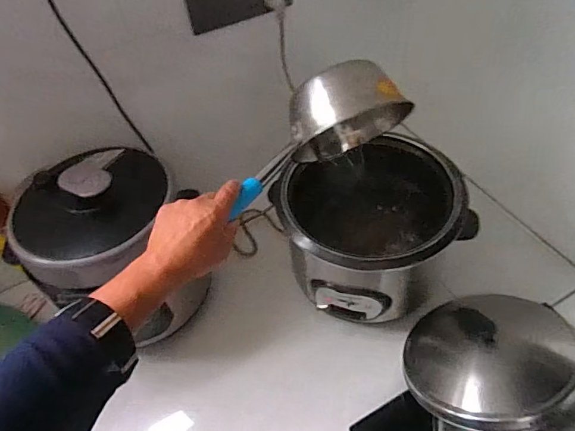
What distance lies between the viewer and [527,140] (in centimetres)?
83.5

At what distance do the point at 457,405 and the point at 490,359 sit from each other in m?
0.09

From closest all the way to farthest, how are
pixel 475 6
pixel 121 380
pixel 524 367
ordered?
pixel 121 380 → pixel 524 367 → pixel 475 6

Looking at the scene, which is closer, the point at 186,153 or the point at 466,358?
the point at 466,358

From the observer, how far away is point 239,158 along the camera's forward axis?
2.928 ft

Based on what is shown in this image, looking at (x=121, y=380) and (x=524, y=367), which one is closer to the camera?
(x=121, y=380)

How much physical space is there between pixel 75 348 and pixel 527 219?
2.781ft

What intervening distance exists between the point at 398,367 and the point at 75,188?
1.927 ft

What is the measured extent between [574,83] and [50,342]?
85.3 centimetres

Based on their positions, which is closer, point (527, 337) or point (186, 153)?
point (527, 337)

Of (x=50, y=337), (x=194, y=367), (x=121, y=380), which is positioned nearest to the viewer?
(x=50, y=337)

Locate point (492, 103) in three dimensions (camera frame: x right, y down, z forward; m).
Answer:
(0.419, -0.229, 0.880)

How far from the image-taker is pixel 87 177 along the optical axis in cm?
66.2

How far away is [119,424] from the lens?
696 millimetres

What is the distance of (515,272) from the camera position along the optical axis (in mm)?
895

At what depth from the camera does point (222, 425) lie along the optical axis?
0.73 m

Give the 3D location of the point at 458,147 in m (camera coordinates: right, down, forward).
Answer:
(0.383, -0.153, 0.965)

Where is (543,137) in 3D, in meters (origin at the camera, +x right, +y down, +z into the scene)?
(0.478, -0.146, 0.805)

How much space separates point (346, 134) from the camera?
2.153 ft

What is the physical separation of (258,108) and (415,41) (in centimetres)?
39.1

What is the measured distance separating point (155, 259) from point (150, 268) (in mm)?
10

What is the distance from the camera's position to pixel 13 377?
344 millimetres

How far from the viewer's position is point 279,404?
74.6 cm
